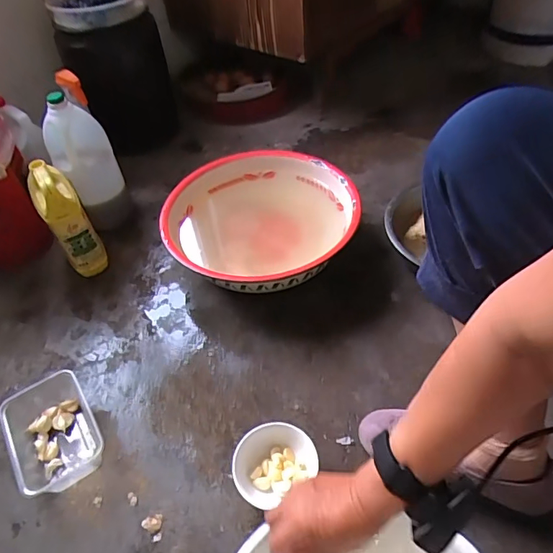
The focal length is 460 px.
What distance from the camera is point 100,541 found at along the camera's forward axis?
585 millimetres

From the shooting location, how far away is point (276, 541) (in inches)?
17.42

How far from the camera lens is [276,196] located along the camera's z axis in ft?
3.047

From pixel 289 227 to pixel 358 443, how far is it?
42.6 cm

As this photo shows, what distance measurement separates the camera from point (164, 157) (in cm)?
117.5

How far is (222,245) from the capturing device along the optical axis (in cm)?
86.8

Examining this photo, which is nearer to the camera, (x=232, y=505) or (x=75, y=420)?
(x=232, y=505)

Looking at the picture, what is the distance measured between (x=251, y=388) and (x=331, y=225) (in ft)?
1.143

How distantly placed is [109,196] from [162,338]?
35.9 cm

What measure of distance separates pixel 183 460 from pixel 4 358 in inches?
15.23

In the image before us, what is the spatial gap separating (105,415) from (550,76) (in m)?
1.349

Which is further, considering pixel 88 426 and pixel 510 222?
pixel 88 426

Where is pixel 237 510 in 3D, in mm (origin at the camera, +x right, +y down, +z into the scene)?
(-50, 303, 593)

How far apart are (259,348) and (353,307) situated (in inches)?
7.19

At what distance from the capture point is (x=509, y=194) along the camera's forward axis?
13.87 inches

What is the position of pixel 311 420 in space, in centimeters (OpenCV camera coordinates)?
(5.1, 21.0, 66.6)

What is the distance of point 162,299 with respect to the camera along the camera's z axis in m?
0.852

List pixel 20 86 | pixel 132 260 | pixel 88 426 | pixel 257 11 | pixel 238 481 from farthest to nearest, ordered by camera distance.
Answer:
pixel 257 11, pixel 20 86, pixel 132 260, pixel 88 426, pixel 238 481

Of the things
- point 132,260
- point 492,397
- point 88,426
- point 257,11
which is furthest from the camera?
point 257,11

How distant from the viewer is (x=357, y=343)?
0.744 meters

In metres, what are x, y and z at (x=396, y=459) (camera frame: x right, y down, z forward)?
(0.103, 0.157, 0.393)

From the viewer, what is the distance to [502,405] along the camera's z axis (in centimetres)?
34.1

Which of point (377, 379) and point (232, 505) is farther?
point (377, 379)
